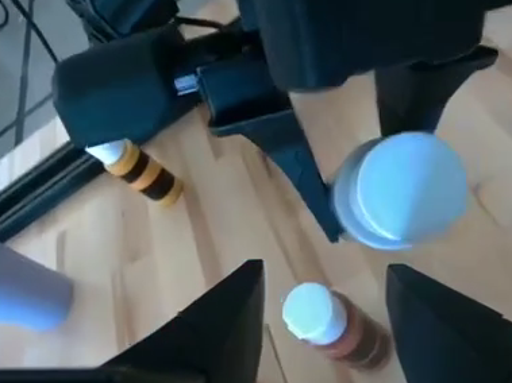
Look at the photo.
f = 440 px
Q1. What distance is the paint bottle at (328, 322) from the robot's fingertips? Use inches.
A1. 4.1

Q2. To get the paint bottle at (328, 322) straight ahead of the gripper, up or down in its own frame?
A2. down

